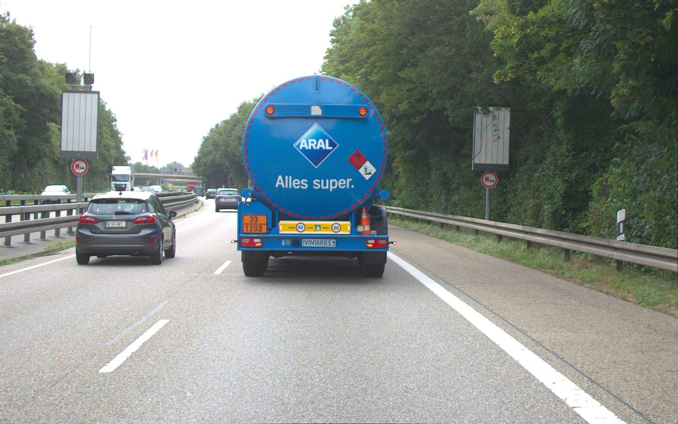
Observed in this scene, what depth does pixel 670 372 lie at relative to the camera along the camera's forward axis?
1034 cm

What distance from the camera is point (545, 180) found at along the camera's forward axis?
3827 cm

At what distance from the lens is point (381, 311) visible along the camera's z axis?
15373 millimetres

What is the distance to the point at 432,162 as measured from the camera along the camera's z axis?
67302mm

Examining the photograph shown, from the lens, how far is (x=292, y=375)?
32.8 feet

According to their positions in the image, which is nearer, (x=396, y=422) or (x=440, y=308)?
(x=396, y=422)

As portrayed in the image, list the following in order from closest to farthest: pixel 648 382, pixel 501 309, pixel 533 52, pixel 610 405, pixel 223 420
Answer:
pixel 223 420 → pixel 610 405 → pixel 648 382 → pixel 501 309 → pixel 533 52

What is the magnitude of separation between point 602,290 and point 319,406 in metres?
11.2

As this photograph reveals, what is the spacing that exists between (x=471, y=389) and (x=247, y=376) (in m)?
1.84

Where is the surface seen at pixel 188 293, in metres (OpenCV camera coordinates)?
(-2.17, 1.25, 17.66)

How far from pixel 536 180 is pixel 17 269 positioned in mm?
22347

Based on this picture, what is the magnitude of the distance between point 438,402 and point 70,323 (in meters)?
6.23

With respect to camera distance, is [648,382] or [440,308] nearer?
[648,382]

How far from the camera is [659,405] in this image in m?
8.74

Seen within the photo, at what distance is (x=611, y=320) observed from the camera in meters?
14.6

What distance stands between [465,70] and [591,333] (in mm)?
26604

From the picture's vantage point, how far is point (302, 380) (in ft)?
32.2

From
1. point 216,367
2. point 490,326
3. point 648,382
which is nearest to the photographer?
point 648,382

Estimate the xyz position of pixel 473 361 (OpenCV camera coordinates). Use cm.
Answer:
(124, 138, 1096)

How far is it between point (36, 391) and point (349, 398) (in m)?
2.36

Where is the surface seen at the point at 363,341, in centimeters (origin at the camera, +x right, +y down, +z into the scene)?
(28, 135, 1234)

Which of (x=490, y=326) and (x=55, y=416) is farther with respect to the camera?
(x=490, y=326)

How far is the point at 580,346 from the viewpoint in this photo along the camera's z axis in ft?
39.9
